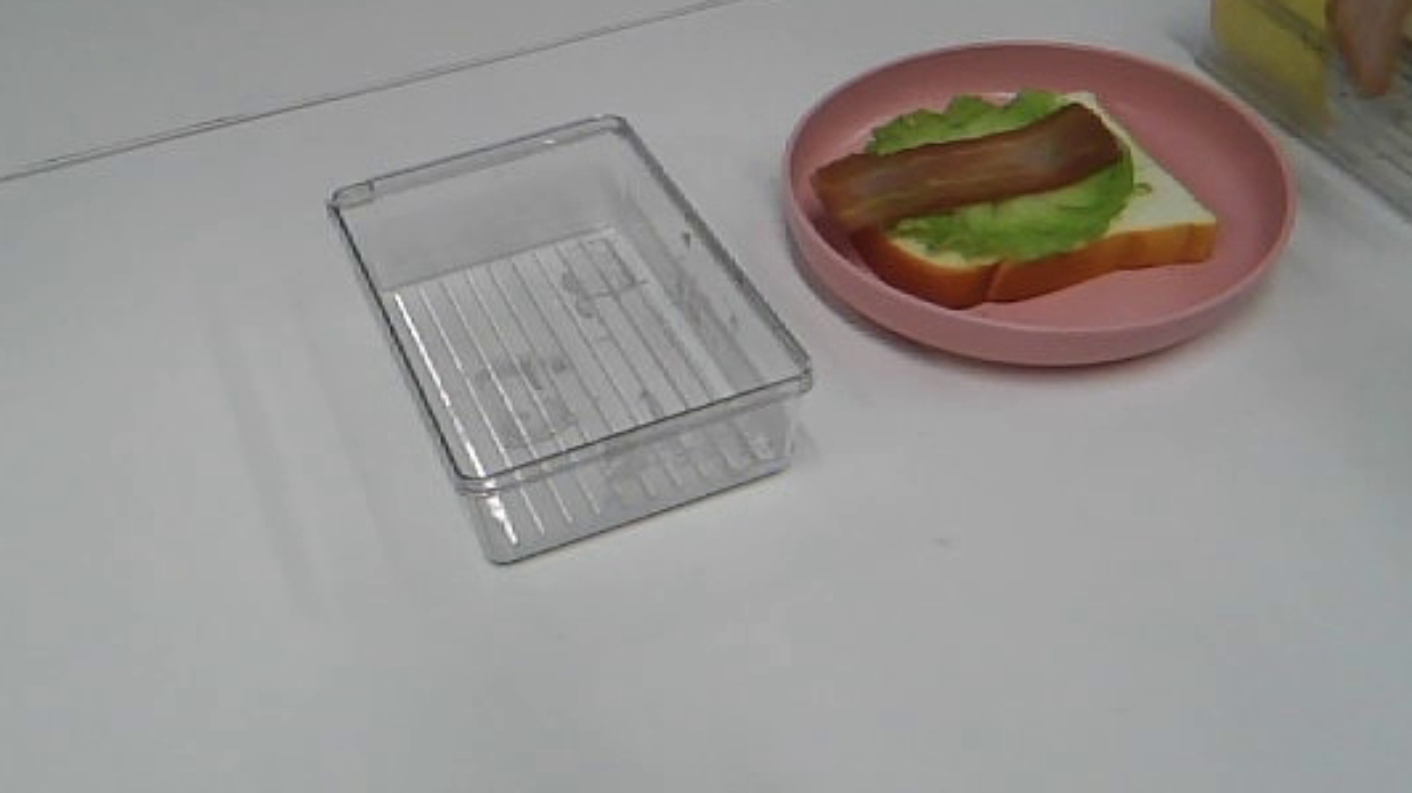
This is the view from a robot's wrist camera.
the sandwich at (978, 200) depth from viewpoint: 21.6 inches
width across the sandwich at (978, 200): 5.5 inches
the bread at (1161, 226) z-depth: 21.2 inches
